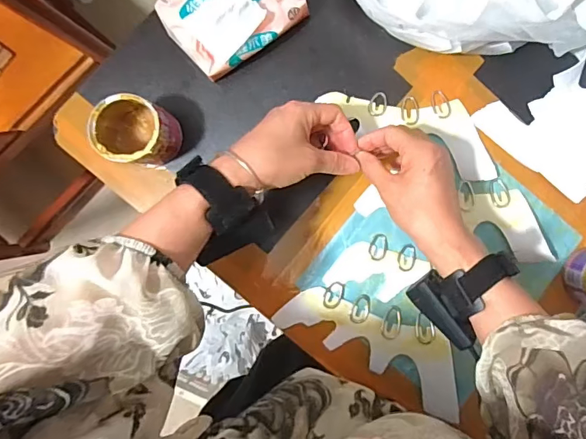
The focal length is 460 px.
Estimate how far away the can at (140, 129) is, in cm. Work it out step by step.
Opposite edges: (86, 129), (181, 129)
True span: about 9.7 cm
Apparent span = 181 - 86 = 95 px
Depth = focal length * true span / apparent span = 460 * 9.7 / 95 = 47.0 cm
